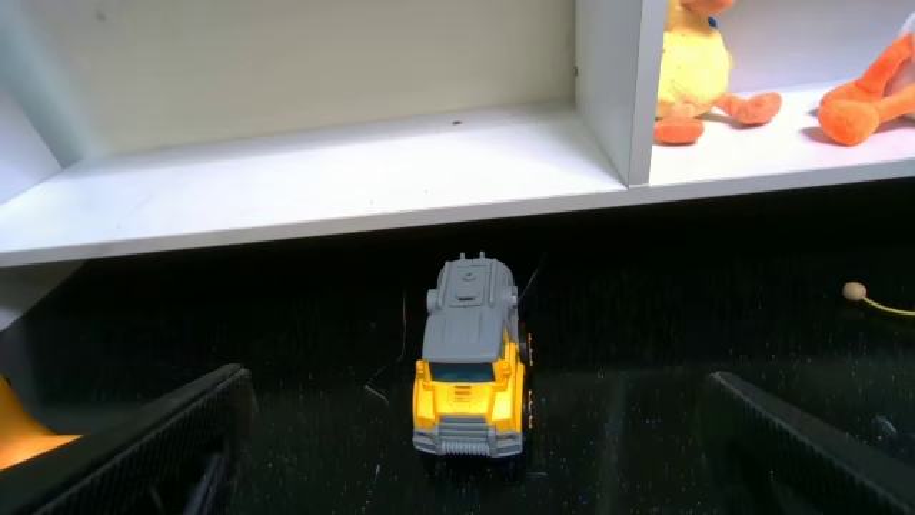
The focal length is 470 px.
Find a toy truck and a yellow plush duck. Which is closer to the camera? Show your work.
Toy truck: at (472, 388), depth: about 23.0 cm
Yellow plush duck: at (696, 65), depth: about 33.2 cm
Comparison: 23.0 < 33.2
Closer: toy truck
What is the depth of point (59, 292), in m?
0.467
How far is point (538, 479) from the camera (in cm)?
24.0
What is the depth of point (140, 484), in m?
0.070
